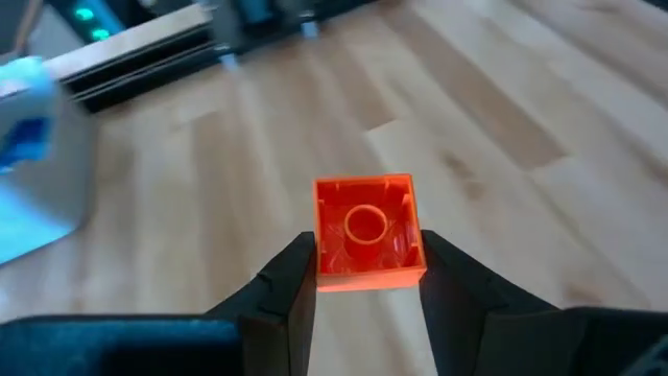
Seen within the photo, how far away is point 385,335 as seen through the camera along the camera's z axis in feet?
0.69

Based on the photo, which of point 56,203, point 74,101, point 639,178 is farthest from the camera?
point 74,101

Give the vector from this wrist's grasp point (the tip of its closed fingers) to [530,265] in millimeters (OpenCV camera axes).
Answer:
(115, 29, 107)

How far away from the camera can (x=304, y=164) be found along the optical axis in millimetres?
303

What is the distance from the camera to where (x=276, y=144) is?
323 millimetres

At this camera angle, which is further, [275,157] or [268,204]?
[275,157]

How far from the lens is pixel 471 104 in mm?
302

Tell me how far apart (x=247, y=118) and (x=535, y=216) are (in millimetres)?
276

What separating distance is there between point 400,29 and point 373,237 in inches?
13.81

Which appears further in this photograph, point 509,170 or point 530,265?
point 509,170

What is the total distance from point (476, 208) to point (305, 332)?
7.71 inches

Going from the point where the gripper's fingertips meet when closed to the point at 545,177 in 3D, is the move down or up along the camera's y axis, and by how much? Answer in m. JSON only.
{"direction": "up", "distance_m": 0.030}

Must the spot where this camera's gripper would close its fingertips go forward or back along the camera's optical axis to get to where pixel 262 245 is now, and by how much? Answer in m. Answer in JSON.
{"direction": "forward", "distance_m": 0.155}

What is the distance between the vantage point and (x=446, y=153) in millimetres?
278

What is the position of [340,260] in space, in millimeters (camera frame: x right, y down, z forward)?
(1, 20, 96)

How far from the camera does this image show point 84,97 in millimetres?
409

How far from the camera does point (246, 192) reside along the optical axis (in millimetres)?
297

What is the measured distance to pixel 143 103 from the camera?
0.41 m

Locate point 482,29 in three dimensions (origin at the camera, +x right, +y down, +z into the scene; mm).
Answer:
(155, -172, 356)

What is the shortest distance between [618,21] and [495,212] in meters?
0.25

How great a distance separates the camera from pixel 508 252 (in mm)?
224

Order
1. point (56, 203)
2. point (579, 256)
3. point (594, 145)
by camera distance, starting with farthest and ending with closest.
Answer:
point (56, 203)
point (594, 145)
point (579, 256)

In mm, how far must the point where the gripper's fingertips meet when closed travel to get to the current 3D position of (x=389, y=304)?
127

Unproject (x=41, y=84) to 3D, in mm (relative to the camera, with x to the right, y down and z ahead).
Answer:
(-319, -116, 361)

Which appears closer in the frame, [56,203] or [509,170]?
[509,170]

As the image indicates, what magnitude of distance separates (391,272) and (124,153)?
37.0 cm

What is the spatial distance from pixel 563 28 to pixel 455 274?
1.215 ft
